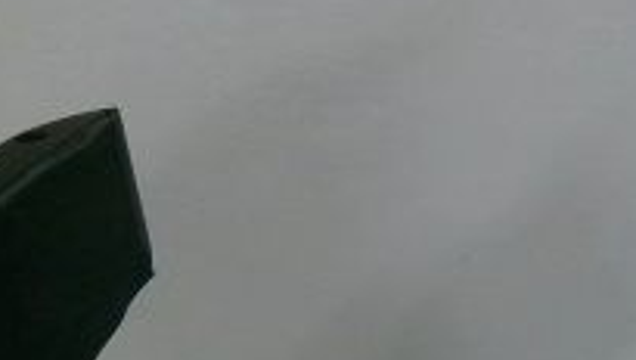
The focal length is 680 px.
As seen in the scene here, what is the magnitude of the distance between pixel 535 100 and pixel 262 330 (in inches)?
3.64

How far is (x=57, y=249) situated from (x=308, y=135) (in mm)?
108

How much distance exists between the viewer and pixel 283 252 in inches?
6.59

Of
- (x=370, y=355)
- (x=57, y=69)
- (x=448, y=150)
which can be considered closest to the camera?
(x=370, y=355)

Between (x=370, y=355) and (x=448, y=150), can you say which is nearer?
(x=370, y=355)

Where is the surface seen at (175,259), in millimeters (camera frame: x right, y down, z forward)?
(-33, 19, 170)

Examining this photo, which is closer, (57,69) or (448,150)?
(448,150)

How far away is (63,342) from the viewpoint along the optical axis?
7.9 centimetres

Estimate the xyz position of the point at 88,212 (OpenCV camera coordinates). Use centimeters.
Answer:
(-2.6, 0.4, 8.3)

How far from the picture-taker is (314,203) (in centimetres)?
17.2

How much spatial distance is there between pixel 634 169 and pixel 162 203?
4.75 inches

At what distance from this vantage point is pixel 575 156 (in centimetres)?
16.8

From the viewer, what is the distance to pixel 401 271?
0.527 ft

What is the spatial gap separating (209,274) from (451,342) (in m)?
0.060

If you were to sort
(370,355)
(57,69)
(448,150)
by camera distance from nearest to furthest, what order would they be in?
1. (370,355)
2. (448,150)
3. (57,69)

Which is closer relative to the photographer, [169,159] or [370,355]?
[370,355]

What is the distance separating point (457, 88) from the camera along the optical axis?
0.182 m

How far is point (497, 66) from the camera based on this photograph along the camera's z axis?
0.602ft

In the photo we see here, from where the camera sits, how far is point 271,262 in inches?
6.56

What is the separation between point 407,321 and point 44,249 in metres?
0.096

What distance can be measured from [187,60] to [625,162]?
12.2 cm

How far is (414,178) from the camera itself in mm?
171

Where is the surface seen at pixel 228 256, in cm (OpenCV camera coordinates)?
(-2.1, 1.8, 16.9)
